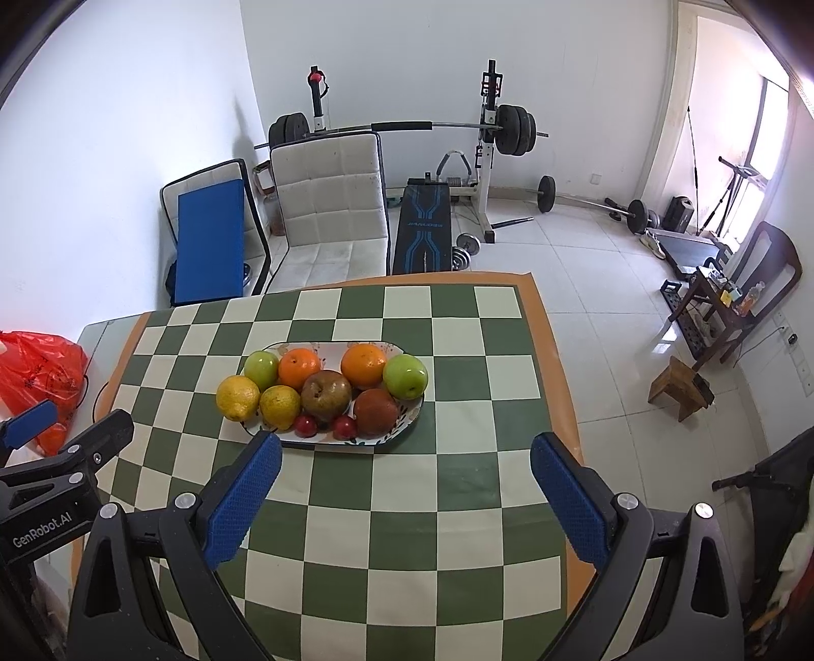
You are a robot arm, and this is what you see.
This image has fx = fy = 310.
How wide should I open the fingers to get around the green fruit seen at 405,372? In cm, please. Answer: 5.5 cm.
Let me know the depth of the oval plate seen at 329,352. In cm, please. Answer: 46.0 cm.
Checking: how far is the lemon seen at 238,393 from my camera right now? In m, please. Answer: 0.355 m.
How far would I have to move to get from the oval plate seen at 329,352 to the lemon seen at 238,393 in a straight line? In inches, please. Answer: 6.0 in.
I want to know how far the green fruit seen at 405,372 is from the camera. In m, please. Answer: 0.378 m.
